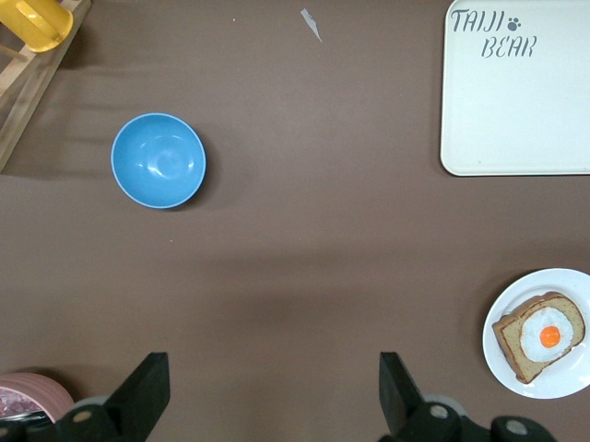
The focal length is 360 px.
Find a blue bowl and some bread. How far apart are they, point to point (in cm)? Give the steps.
Blue bowl: pixel (159, 163), depth ≈ 54.1 cm
Bread: pixel (509, 327), depth ≈ 55.4 cm
Difference across the image ≈ 59.8 cm
Depth difference = 55.4 - 54.1 = 1.3 cm
Straight-line distance = √(difference across the image² + depth difference²) = √(59.8² + 1.3²) = 59.8 cm
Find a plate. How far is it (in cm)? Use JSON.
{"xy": [566, 377], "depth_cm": 58.7}
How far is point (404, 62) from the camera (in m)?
0.539
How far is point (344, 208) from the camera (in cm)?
56.7
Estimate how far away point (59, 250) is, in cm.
57.2
